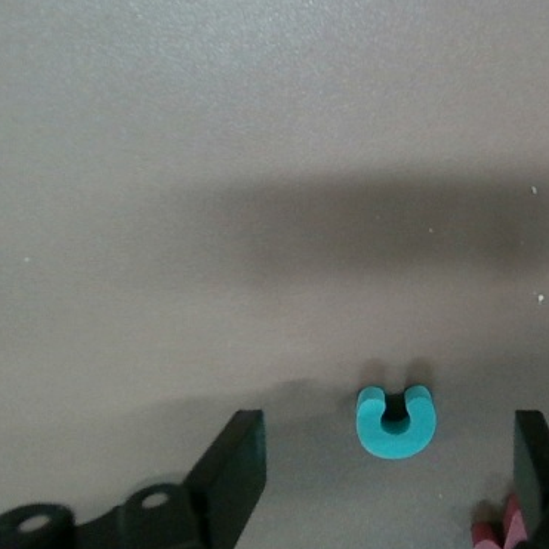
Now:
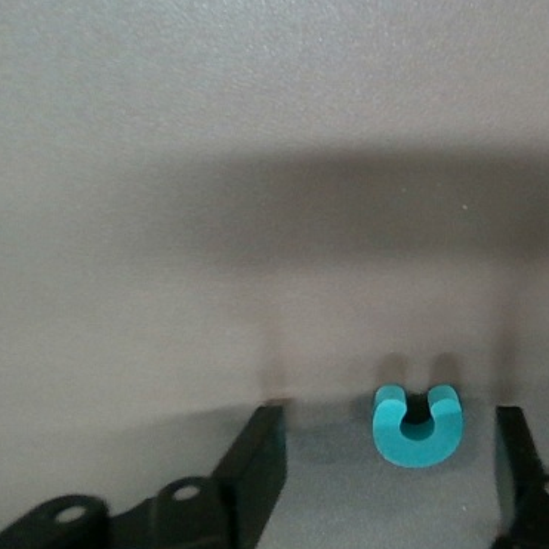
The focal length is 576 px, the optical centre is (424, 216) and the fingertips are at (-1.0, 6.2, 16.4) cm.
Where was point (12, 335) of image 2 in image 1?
[39, 351]
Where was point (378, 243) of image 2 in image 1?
[357, 263]
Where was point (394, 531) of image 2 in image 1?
[379, 519]
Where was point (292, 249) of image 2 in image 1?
[283, 270]
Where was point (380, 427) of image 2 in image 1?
[362, 424]
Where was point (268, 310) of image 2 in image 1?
[263, 323]
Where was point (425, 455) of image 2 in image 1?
[403, 447]
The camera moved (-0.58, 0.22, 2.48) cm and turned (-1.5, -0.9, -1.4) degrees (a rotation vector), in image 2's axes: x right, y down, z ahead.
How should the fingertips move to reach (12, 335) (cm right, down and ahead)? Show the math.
Match in image 1: (39, 351)
Lens distortion: small
Without the rotation = (39, 351) rotated by (1.5, 0.9, 1.4) degrees = (51, 325)
Shift in x = 51 - 12 = 39 px
Pixels from centre = 51 - 424 = -373 px
Depth = (focal length · move right - pixels from centre · move ahead) / shift = (576 · (-0.58) - (-373) · 2.48) / 39 = (-334.08 - (-925.04)) / 39 = 590.96 / 39 = 15.2 cm
Right of the camera = (x - centre x) · depth / focal length = (12 - 424) · 15.2 / 576 = -10.9 cm
Down from the camera = (y - centre y) · depth / focal length = (335 - 216) · 15.2 / 576 = 3.1 cm
From the fingertips = (right, down, depth) - fingertips = (-10.9, 3.1, 15.2) - (-1.0, 6.2, 16.4) = (-9.9, -3.1, -1.2) cm
Would closing now pinch that exact spot? no
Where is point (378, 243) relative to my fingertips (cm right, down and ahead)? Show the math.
Match in image 1: (357, 263)
Lens distortion: small
Without the rotation = (357, 263) rotated by (1.5, 0.9, 1.4) degrees = (365, 246)
Shift in x = 365 - 378 = -13 px
Pixels from centre = 365 - 424 = -59 px
Depth = (focal length · move right - pixels from centre · move ahead) / shift = (576 · (-0.58) - (-59) · 2.48) / (-13) = (-334.08 - (-146.32)) / (-13) = -187.76 / (-13) = 14.4 cm
Right of the camera = (x - centre x) · depth / focal length = (378 - 424) · 14.4 / 576 = -1.1 cm
Down from the camera = (y - centre y) · depth / focal length = (243 - 216) · 14.4 / 576 = 0.7 cm
From the fingertips = (right, down, depth) - fingertips = (-1.1, 0.7, 14.4) - (-1.0, 6.2, 16.4) = (-0.1, -5.5, -2.0) cm
Would closing now pinch that exact spot? no
